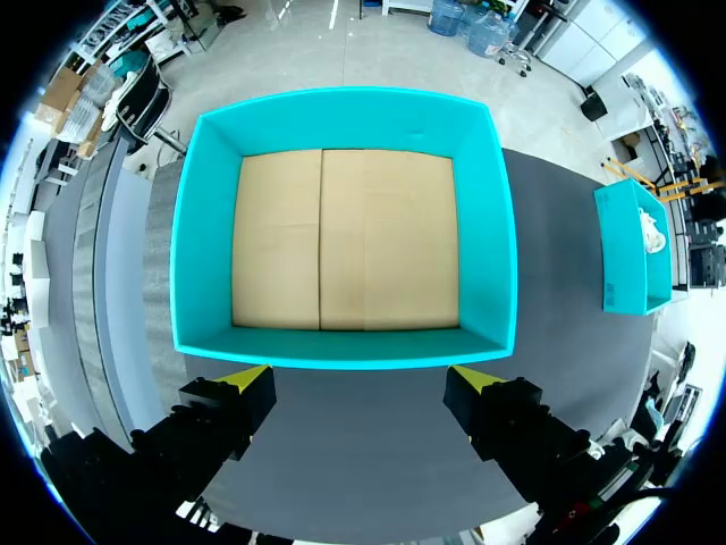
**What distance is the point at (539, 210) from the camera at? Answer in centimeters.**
35.2 centimeters

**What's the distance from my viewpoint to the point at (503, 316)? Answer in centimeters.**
22.3 centimeters

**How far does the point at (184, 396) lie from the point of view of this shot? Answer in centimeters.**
5.8 centimeters

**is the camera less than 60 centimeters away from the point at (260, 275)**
yes

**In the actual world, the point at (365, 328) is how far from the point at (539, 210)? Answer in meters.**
0.389 meters

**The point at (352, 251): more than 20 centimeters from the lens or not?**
yes

